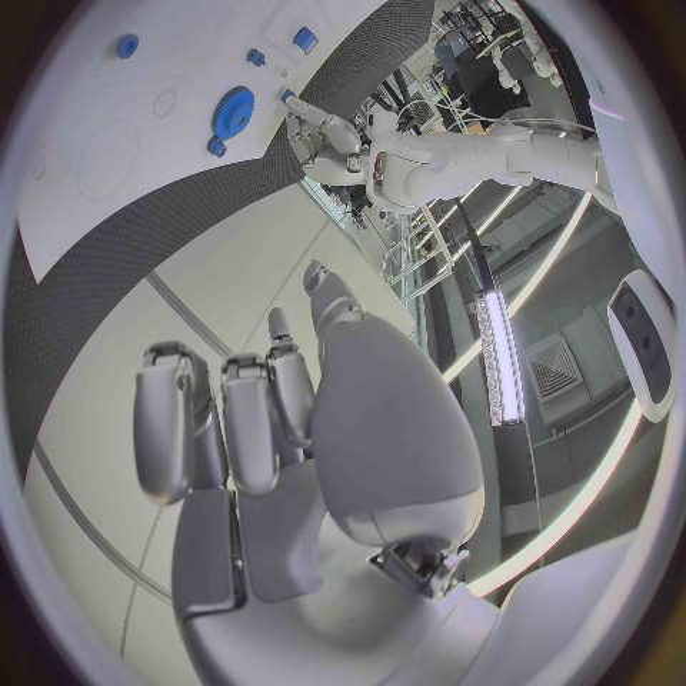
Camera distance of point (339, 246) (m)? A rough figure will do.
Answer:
1.34 m
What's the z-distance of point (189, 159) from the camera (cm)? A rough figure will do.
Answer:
15 cm
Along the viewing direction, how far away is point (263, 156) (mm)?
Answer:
296 mm
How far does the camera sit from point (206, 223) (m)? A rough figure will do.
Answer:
0.30 m
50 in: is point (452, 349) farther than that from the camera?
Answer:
yes
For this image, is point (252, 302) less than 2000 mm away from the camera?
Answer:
yes
